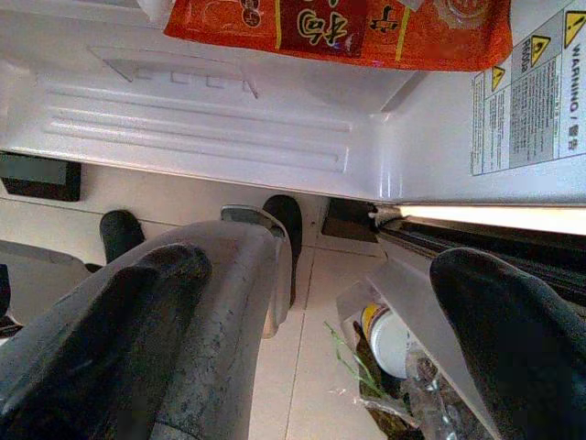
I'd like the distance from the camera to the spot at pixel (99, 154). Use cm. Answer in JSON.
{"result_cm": 52.0}
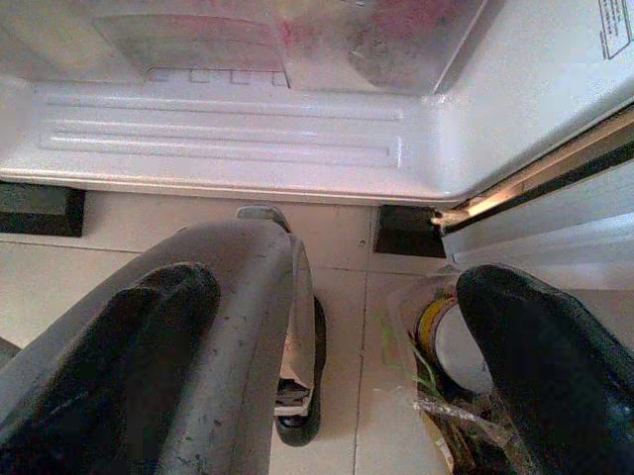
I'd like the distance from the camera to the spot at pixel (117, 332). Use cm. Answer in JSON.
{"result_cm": 6.8}
